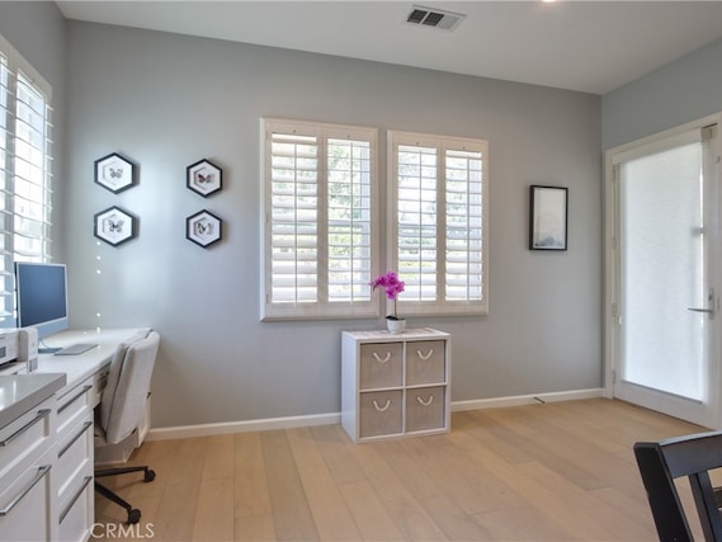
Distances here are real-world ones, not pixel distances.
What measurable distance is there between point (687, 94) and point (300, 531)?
13.5 feet

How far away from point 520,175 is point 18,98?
3638mm

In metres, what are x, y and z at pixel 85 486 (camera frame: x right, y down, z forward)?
(-1.15, 0.90, 1.59)

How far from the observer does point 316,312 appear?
9.85 ft

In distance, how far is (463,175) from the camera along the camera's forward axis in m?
3.38

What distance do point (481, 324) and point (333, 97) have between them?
2279 millimetres

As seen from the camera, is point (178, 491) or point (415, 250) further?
point (415, 250)

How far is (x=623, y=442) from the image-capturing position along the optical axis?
111 inches

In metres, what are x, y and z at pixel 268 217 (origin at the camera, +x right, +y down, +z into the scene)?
(-0.70, -0.40, 2.89)

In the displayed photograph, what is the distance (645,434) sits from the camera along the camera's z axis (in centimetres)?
298

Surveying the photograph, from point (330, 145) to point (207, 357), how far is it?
1.85 metres

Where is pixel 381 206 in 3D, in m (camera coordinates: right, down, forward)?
(0.16, -0.52, 3.17)

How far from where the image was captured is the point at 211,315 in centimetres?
283

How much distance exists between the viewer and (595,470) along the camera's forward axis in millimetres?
2425

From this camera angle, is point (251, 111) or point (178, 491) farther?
point (251, 111)

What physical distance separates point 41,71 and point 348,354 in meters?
2.66

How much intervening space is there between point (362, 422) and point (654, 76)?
3755 millimetres

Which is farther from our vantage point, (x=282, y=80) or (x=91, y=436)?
(x=282, y=80)

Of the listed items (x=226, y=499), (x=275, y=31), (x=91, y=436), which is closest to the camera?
(x=91, y=436)

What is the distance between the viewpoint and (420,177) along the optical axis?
10.7ft

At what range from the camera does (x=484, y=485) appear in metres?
2.24

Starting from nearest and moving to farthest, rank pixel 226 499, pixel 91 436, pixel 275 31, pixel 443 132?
pixel 91 436
pixel 226 499
pixel 275 31
pixel 443 132

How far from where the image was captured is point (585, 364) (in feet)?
12.6
